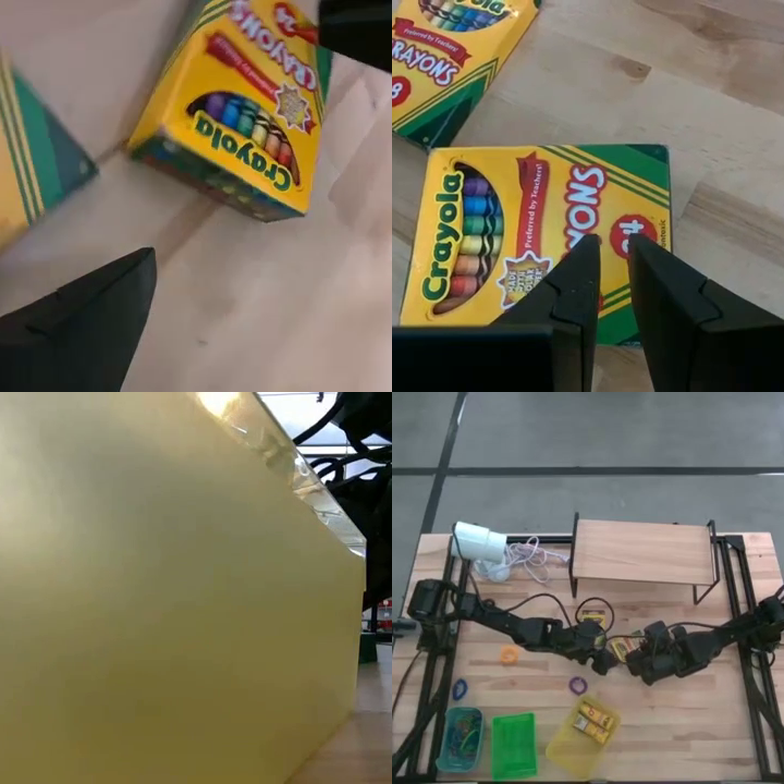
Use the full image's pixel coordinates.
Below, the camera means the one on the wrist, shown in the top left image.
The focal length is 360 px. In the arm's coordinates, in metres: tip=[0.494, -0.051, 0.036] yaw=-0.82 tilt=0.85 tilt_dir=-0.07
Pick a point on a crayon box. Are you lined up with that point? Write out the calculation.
Crayon box: at (238, 102)
Going straight down, the gripper lands at: (195, 261)
Gap right in the image ~ 0.001 m
Gap up in the image ~ 0.060 m
Image right, in the arm's axes = (cos(yaw), sin(yaw)) = (cos(-0.82), sin(-0.82)) = (0.682, -0.731)
Image up, in the arm's axes = (-sin(yaw), cos(yaw)) = (0.731, 0.682)
Move = gap right * image right + gap up * image up = 0.001 * (0.682, -0.731) + 0.060 * (0.731, 0.682) = (0.045, 0.040) m
Target = tip + move = (0.494, -0.051) + (0.045, 0.040) = (0.539, -0.011) m
Length of the move = sqrt(0.045**2 + 0.040**2) = 0.060 m
Lined up (within 0.02 m)? 0.060 >= 0.02, so no
